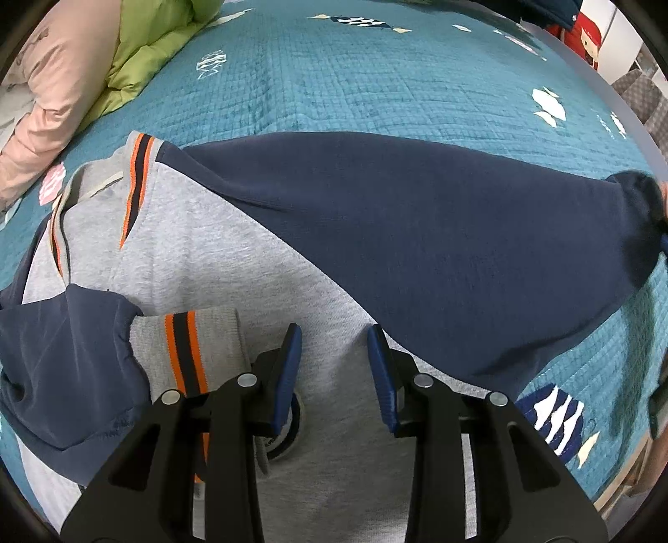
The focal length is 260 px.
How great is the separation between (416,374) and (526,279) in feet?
0.32

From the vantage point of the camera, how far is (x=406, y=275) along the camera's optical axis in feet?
0.40

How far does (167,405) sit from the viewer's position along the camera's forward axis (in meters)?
0.06

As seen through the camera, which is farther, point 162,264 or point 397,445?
point 162,264

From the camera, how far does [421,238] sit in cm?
12.5

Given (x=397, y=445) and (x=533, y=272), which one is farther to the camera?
(x=533, y=272)

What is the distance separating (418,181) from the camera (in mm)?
133

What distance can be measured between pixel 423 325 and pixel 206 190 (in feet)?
0.46

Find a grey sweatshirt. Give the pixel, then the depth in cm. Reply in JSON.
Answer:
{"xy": [217, 259], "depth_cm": 12.2}

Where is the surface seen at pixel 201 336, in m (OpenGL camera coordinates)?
(-0.058, -0.030, -0.099)

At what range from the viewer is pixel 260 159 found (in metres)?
0.14

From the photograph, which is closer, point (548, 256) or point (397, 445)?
point (397, 445)

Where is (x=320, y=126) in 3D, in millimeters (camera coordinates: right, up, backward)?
(-10, 103, -166)

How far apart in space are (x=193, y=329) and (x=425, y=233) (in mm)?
121

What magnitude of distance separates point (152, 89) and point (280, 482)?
41.9 cm

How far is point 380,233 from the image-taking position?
4.89 inches

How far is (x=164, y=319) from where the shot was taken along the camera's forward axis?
98 mm

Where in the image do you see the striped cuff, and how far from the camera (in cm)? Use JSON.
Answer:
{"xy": [183, 346], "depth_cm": 9.6}

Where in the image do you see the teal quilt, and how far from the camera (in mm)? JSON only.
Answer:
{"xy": [355, 75], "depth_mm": 195}

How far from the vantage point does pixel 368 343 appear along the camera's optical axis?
0.354ft

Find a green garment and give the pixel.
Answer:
[146, 50]
